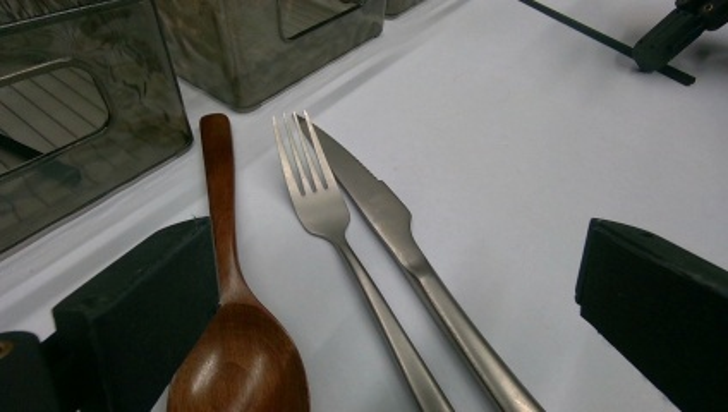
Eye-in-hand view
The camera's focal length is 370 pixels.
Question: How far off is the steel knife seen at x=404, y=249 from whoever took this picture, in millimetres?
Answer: 166

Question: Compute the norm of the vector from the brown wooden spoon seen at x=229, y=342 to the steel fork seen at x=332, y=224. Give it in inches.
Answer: 2.7

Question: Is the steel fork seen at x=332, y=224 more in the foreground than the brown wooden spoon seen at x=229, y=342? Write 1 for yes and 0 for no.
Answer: 0

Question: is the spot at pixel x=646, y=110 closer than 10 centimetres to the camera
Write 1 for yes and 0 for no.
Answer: 0

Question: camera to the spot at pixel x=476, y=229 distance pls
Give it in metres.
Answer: 0.181

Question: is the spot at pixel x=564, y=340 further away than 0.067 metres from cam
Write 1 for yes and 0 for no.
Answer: 1

